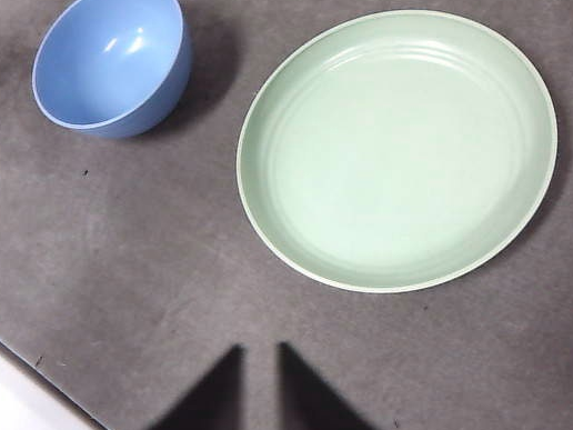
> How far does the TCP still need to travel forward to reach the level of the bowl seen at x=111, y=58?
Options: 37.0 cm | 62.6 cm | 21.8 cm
37.0 cm
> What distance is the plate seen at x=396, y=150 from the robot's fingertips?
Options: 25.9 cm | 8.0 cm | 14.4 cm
25.9 cm
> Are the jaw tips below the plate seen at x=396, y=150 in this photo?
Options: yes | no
yes
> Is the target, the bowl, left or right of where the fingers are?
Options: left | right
left
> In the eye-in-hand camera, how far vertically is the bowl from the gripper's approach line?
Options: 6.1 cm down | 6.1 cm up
6.1 cm up
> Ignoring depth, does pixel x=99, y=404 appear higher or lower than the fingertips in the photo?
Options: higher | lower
lower
